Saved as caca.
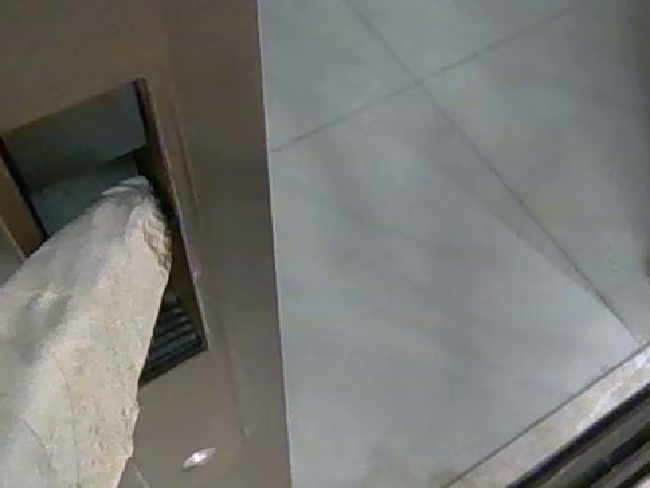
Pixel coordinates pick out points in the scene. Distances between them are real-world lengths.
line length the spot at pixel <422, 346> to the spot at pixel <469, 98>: 0.5 m
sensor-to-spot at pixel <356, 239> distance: 1.3 m
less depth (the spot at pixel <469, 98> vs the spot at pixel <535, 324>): the spot at pixel <535, 324>
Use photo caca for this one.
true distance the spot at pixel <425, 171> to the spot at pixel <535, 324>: 0.3 m
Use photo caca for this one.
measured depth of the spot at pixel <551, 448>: 1.1 m
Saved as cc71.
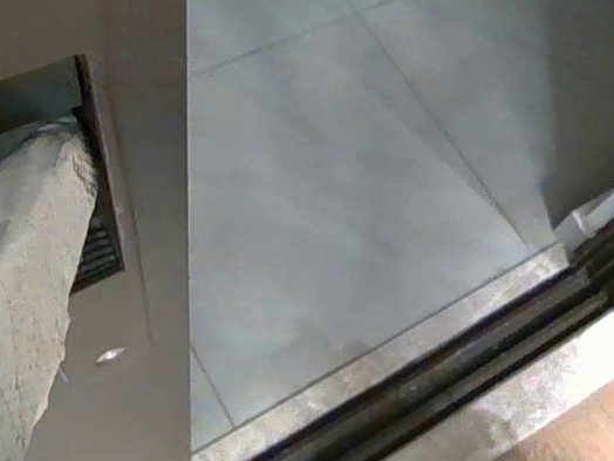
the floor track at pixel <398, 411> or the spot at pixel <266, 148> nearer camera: the floor track at pixel <398, 411>
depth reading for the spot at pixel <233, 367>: 1.2 m
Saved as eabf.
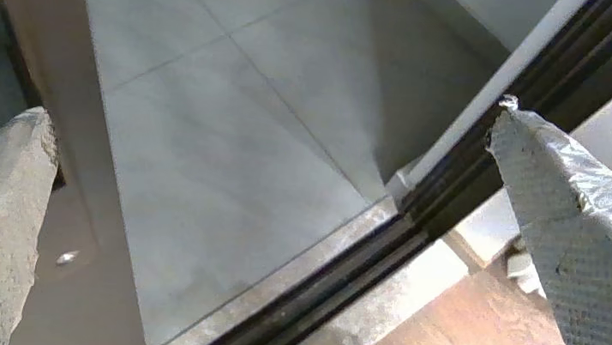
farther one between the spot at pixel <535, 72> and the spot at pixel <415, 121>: the spot at pixel <415, 121>
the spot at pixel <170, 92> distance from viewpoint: 1.3 m
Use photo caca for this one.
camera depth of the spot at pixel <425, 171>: 1.4 m
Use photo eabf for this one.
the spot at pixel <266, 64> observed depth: 1.4 m
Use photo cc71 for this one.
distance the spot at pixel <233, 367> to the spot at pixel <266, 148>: 0.4 m
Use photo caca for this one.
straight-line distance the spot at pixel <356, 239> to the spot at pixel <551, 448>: 0.4 m
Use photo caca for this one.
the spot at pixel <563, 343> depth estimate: 1.2 m
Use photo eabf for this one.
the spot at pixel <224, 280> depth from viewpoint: 1.2 m
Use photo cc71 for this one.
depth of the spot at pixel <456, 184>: 1.3 m
